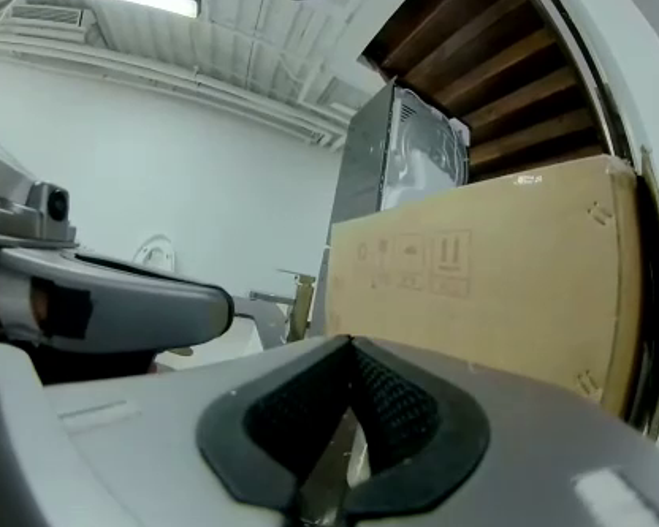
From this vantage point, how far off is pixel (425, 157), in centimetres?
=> 93.4
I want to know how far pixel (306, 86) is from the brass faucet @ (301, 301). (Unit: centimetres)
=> 201.3
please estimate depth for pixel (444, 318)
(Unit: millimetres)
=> 236
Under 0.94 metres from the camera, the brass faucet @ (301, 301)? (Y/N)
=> Y
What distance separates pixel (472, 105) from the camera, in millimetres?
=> 1306
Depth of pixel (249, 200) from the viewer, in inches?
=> 96.2
